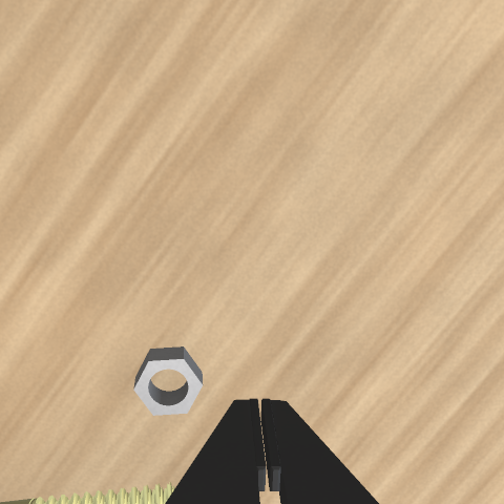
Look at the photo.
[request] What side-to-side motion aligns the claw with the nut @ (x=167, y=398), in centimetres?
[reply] 1.8 cm left or so.
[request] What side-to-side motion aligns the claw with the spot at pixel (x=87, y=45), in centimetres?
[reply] 3.3 cm left or so.
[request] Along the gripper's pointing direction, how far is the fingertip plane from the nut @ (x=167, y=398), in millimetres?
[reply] Something like 26 mm.
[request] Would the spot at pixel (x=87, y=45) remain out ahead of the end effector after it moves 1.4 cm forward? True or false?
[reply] True
